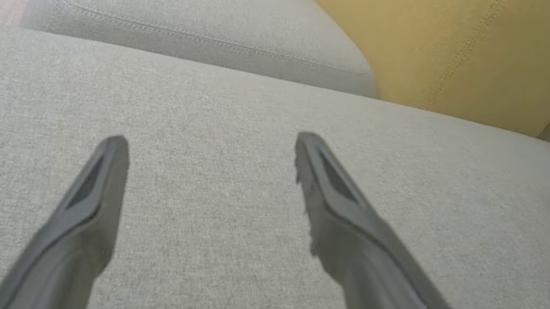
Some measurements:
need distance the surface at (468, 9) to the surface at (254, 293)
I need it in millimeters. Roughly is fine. 613 mm
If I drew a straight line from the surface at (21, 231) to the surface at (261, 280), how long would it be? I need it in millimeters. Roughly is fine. 120 mm
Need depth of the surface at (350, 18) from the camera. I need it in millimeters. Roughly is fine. 894 mm
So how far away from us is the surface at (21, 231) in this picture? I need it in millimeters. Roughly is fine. 187 mm
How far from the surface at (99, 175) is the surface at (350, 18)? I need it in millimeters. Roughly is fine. 878 mm
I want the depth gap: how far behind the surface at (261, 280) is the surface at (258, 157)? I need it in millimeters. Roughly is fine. 80 mm
